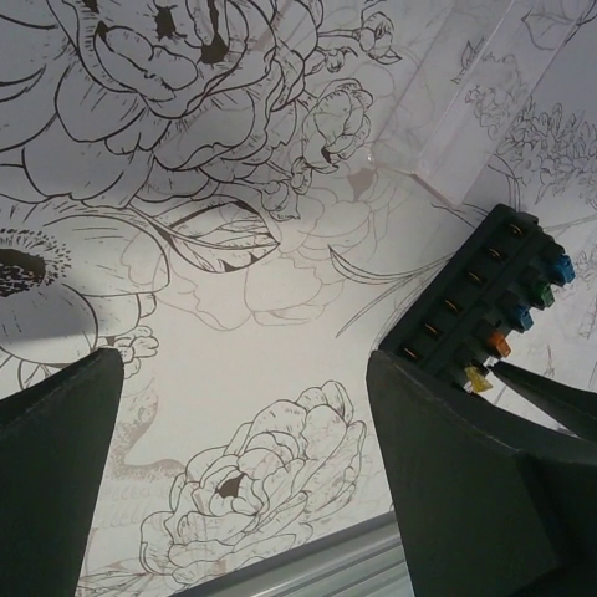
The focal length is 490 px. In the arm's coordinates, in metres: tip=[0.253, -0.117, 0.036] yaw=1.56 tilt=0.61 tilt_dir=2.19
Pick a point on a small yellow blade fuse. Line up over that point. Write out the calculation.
Small yellow blade fuse: at (480, 384)
Where the gripper would land: (185, 310)
Error right in the picture ~ 0.131 m
Error up in the picture ~ -0.061 m
Picture right, in the arm's axes = (cos(yaw), sin(yaw)) = (cos(1.56), sin(1.56)) = (0.011, 1.000)
Picture up, in the arm's axes = (-sin(yaw), cos(yaw)) = (-1.000, 0.011)
Move = error right * picture right + error up * picture up = 0.131 * (0.011, 1.000) + (-0.061) * (-1.000, 0.011) = (0.062, 0.130) m
Target = tip + move = (0.253, -0.117) + (0.062, 0.130) = (0.315, 0.013) m
Length of the move = sqrt(0.062**2 + 0.130**2) = 0.144 m
Lined up already (within 0.02 m)? 0.144 >= 0.02, so no
